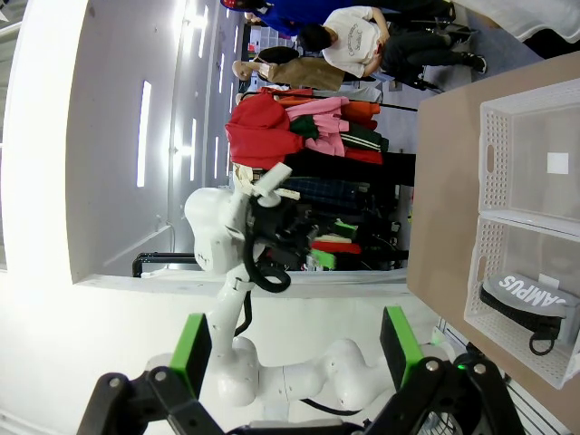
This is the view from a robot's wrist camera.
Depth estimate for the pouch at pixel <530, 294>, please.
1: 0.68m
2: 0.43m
2

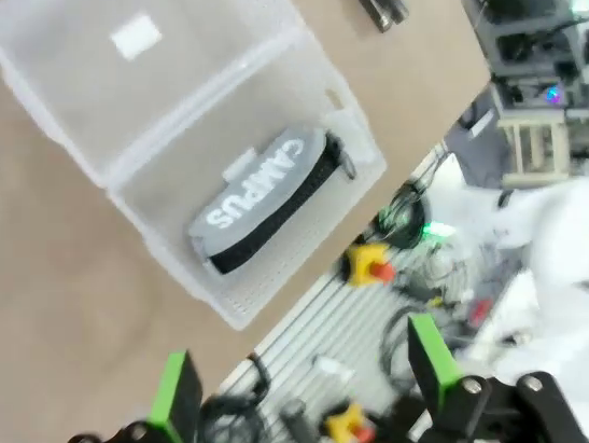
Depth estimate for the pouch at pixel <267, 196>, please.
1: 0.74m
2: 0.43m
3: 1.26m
2

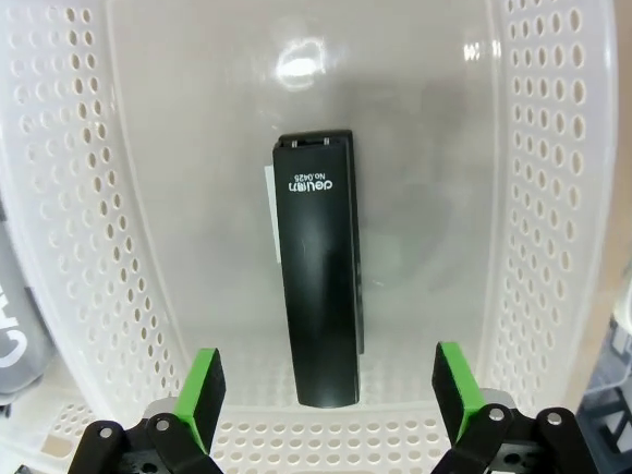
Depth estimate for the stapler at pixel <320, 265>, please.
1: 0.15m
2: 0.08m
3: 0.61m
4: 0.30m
1

